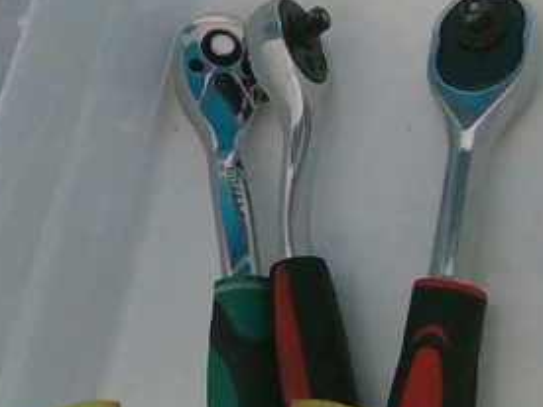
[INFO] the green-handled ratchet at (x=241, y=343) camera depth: 204mm
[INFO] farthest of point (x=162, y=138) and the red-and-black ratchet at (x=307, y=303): point (x=162, y=138)
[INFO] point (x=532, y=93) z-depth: 214mm
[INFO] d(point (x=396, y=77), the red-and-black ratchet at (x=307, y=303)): 75mm
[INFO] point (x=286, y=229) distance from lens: 218mm
